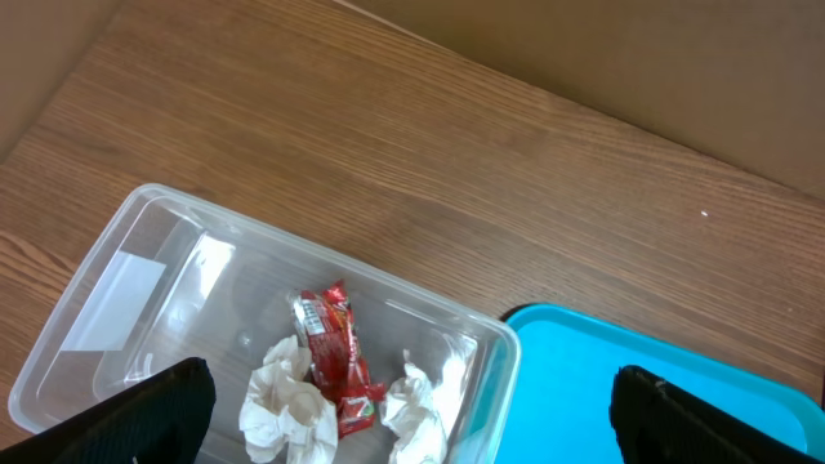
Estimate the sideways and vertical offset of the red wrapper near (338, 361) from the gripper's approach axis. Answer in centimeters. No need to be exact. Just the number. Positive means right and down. -6, 18
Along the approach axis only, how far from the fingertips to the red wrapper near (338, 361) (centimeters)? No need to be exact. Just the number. 20
